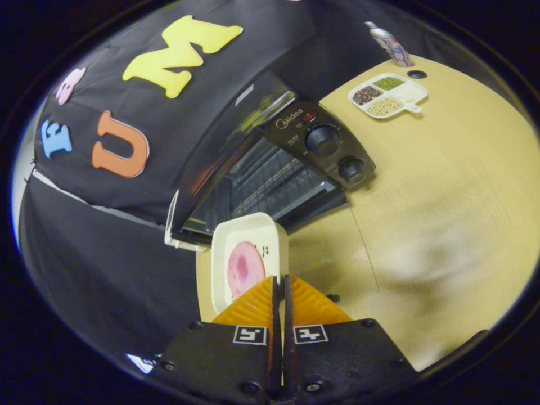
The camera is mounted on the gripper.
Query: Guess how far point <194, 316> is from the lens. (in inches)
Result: About 32.1 in
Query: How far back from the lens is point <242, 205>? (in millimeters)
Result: About 432 mm
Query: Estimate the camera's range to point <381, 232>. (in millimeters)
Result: About 218 mm
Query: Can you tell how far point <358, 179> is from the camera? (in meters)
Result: About 0.215 m
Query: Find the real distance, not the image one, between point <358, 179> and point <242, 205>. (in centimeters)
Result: About 28.6 cm
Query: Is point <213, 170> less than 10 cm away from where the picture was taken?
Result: Nope
